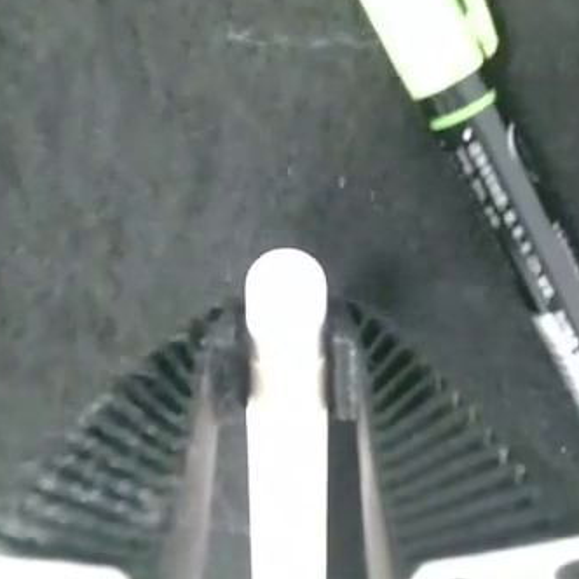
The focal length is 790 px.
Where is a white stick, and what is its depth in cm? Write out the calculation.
Position in the image: (286, 286)
Endpoints: (248, 449), (326, 449)
Size in pixels = 326 - 248 = 78 px
True size ≈ 1.2 cm
Distance = focal length * true size / size in pixels = 790 * 1.2 / 78 = 12.2 cm
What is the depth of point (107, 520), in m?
0.084
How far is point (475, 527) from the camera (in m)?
0.084
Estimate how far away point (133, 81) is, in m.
0.128
